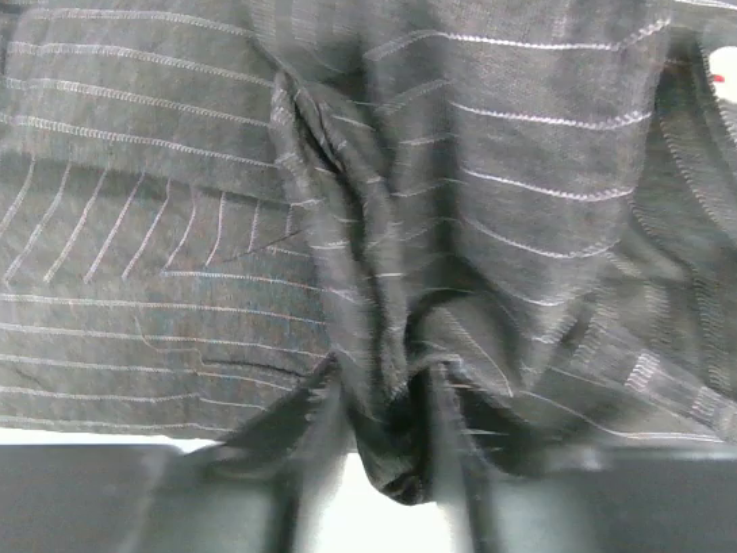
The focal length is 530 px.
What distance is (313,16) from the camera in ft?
0.505

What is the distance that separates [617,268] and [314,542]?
13.1 cm

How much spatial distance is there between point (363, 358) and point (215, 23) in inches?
4.81

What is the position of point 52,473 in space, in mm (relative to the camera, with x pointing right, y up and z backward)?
(-19, -12, -32)

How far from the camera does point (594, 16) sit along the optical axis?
4.21 inches

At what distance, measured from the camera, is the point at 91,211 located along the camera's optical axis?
7.43 inches

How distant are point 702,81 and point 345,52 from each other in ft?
0.349

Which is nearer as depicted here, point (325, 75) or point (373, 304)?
point (373, 304)

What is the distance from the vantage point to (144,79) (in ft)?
0.579

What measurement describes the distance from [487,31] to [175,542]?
0.362ft

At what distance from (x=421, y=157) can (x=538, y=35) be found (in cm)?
3.8

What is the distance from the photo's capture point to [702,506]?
2.8 cm

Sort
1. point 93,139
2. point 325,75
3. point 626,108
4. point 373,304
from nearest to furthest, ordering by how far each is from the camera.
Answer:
point 626,108 < point 373,304 < point 325,75 < point 93,139

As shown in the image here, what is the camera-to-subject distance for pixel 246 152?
0.178m

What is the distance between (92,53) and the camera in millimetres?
178

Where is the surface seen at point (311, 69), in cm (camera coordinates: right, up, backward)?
(-1.7, 6.2, -15.8)

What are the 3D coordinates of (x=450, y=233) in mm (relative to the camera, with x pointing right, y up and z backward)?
(22, 11, -135)

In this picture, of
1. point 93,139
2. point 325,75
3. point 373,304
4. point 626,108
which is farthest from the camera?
point 93,139

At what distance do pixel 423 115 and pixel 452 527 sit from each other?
9.2cm

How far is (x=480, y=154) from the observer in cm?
11.8

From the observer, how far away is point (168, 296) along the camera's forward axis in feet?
0.611

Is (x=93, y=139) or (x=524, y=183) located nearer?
(x=524, y=183)
